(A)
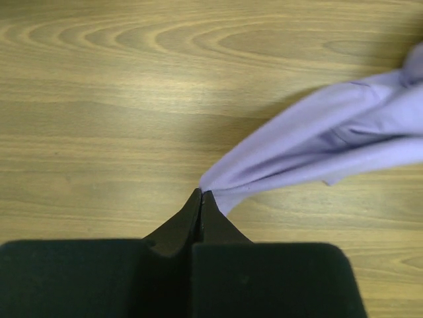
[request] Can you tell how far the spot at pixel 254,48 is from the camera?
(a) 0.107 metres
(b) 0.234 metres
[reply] (b) 0.234 metres
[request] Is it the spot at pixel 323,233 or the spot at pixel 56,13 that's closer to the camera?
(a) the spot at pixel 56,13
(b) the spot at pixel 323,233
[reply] (a) the spot at pixel 56,13
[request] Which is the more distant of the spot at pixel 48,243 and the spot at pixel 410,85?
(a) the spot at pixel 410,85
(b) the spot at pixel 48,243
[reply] (a) the spot at pixel 410,85
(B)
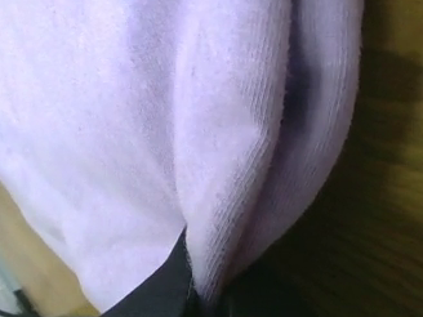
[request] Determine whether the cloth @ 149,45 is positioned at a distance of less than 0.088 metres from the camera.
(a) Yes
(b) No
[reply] (b) No
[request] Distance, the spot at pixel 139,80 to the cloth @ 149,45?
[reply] 0.011 metres
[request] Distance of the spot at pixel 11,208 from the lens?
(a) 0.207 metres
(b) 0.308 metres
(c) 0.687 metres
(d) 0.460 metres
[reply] (d) 0.460 metres
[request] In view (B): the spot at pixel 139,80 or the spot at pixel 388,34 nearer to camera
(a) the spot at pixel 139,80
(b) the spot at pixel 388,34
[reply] (b) the spot at pixel 388,34
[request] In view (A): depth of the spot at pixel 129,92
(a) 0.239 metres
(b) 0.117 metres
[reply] (a) 0.239 metres
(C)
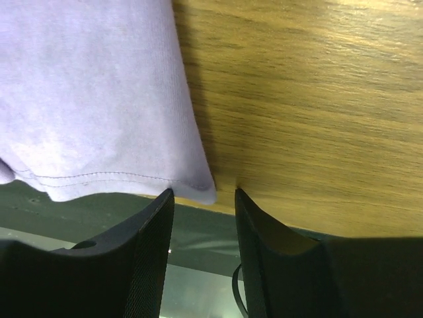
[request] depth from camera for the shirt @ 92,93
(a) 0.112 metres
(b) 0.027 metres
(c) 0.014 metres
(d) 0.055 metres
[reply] (a) 0.112 metres
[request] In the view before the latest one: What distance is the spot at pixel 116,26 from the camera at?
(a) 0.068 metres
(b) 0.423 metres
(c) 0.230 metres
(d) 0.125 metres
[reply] (d) 0.125 metres
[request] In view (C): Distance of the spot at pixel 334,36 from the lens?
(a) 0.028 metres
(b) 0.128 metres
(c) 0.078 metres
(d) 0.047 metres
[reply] (c) 0.078 metres
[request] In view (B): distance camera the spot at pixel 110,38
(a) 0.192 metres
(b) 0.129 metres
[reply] (b) 0.129 metres
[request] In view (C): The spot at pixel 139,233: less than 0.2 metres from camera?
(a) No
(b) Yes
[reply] (b) Yes
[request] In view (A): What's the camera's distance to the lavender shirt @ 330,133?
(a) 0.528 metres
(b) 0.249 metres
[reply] (b) 0.249 metres
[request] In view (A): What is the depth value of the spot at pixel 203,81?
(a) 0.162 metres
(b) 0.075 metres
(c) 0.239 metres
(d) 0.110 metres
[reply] (c) 0.239 metres
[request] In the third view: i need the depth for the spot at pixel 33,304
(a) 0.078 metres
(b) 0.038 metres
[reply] (b) 0.038 metres
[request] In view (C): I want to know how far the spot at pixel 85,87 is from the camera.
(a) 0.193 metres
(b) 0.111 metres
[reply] (b) 0.111 metres
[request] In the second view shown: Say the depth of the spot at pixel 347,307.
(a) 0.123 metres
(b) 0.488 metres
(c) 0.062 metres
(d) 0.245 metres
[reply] (a) 0.123 metres
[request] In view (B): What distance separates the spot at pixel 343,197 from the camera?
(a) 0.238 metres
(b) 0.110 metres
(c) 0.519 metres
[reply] (b) 0.110 metres
